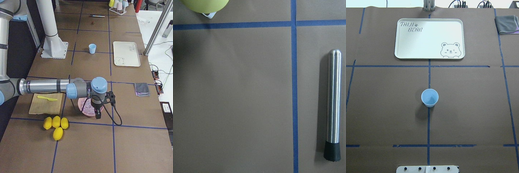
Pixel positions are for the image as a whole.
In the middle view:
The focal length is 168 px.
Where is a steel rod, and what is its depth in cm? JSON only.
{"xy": [334, 104], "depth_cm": 31.3}
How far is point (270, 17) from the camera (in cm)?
31.0
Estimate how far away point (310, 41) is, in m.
0.316
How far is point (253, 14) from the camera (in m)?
0.309
